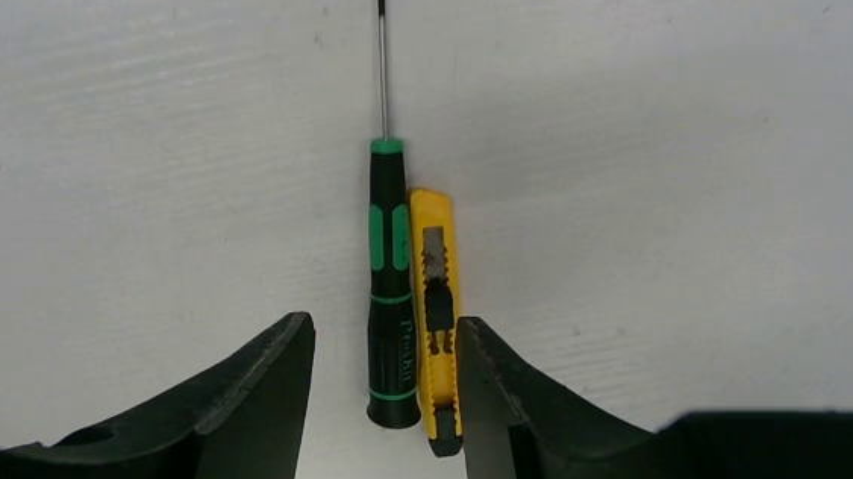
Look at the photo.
Query: Relative to the gripper, is the small yellow utility knife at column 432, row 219 on the left? Reply YES or NO.
Result: NO
Query: How far forward until the jaws are level with the black-green screwdriver?
Result: Approx. 0.021 m
Query: How far forward is the small yellow utility knife, measured from the fingertips along where the gripper points?
Result: Approx. 0.050 m
